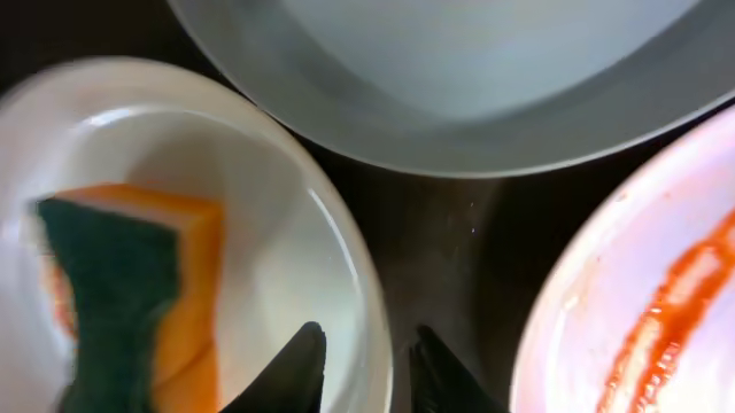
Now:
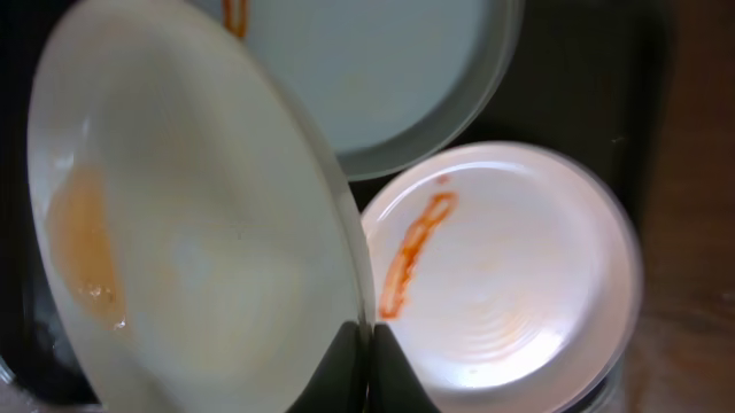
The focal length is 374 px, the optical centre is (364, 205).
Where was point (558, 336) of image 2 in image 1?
out of view
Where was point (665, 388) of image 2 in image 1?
out of view
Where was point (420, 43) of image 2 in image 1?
out of view
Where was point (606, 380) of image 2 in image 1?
out of view
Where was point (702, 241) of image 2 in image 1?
out of view
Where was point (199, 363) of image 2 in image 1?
out of view
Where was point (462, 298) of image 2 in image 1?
out of view
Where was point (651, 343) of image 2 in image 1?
out of view
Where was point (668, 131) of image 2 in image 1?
out of view
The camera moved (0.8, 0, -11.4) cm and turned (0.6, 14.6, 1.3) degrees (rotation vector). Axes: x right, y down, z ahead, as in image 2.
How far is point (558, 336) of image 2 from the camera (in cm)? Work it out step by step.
In image 1: out of view, so can't triangulate
Depth by eye ≈ 25.0 cm
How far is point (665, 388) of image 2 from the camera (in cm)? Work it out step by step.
In image 1: out of view, so can't triangulate
Depth by eye ≈ 25.9 cm
